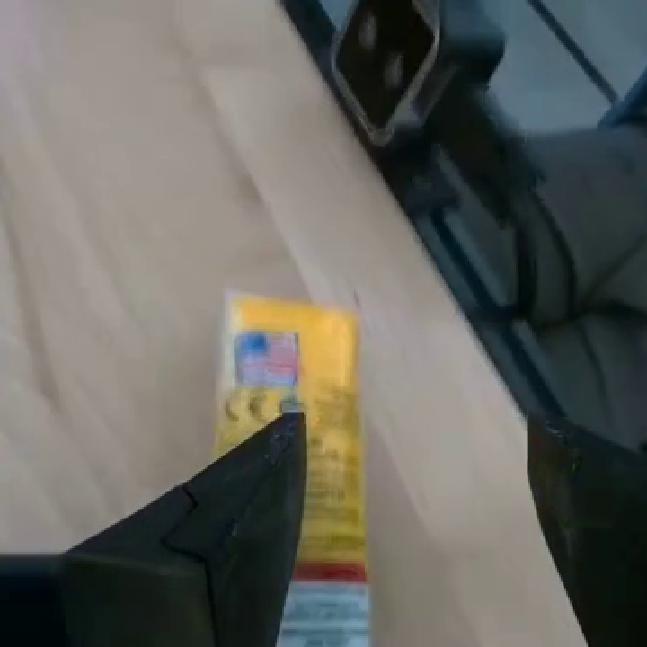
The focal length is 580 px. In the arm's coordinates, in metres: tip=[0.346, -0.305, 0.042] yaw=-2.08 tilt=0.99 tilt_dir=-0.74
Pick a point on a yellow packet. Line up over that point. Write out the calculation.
Yellow packet: pixel (329, 432)
Going straight down, the gripper lands at: (368, 478)
Error right in the picture: about -0.010 m
Error up in the picture: about 0.009 m
Picture right, in the arm's axes = (cos(yaw), sin(yaw)) = (cos(-2.08), sin(-2.08)) = (-0.487, -0.873)
Picture up, in the arm's axes = (-sin(yaw), cos(yaw)) = (0.873, -0.487)
Move = error right * picture right + error up * picture up = -0.010 * (-0.487, -0.873) + 0.009 * (0.873, -0.487) = (0.013, 0.004) m
Goal = tip + move = (0.346, -0.305) + (0.013, 0.004) = (0.359, -0.301) m
Length of the move = sqrt(0.013^2 + 0.004^2) = 0.014 m
Lined up before moving (within 0.02 m)? 0.014 < 0.02, so yes
